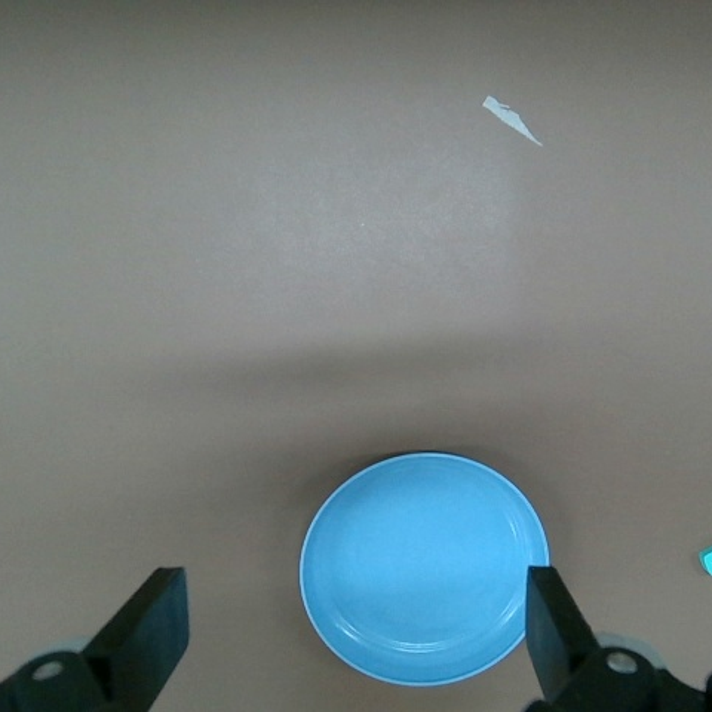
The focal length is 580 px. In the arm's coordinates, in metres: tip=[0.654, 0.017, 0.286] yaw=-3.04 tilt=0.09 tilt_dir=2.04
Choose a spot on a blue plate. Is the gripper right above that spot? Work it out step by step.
Blue plate: at (417, 555)
Spot straight below the gripper: (370, 379)
Offset right in the image: about 0.035 m
Offset up in the image: about -0.146 m
Image right, in the arm's axes = (cos(yaw), sin(yaw)) = (cos(-3.04), sin(-3.04)) = (-0.995, -0.101)
Image up, in the arm's axes = (-sin(yaw), cos(yaw)) = (0.101, -0.995)
Move = offset right * image right + offset up * image up = 0.035 * (-0.995, -0.101) + (-0.146) * (0.101, -0.995) = (-0.050, 0.142) m
Target = tip + move = (0.654, 0.017) + (-0.050, 0.142) = (0.604, 0.159) m
Length of the move = sqrt((-0.050)^2 + 0.142^2) = 0.151 m
Lined up (within 0.02 m)? 0.151 >= 0.02, so no
